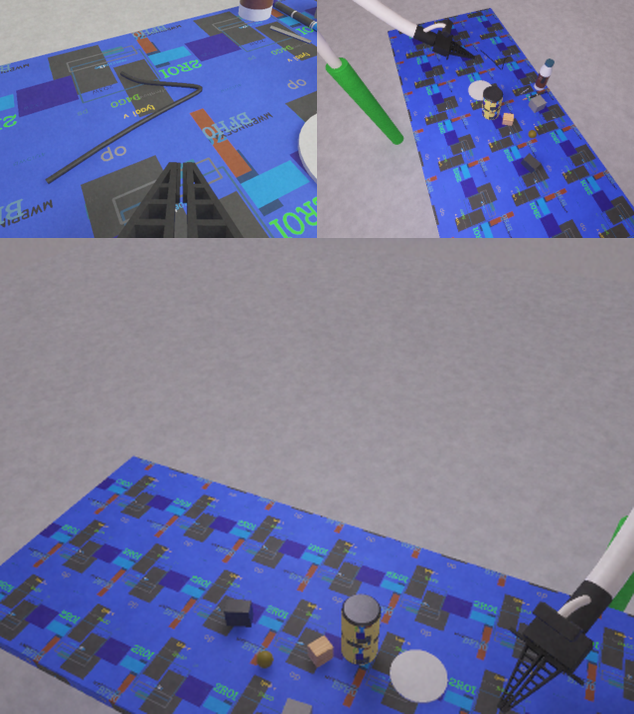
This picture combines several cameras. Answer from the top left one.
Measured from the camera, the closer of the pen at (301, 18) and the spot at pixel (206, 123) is the spot at pixel (206, 123).
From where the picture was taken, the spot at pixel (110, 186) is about 0.20 metres away.
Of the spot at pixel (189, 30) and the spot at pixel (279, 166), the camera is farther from the spot at pixel (189, 30).
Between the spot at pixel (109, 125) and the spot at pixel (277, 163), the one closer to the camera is the spot at pixel (277, 163).
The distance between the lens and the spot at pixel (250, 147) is 0.21 metres.
